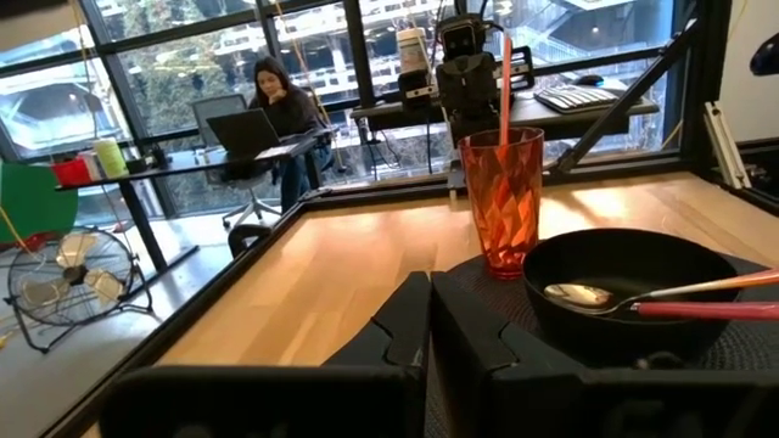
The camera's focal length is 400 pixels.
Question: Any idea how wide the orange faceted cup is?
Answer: Roughly 71 millimeters

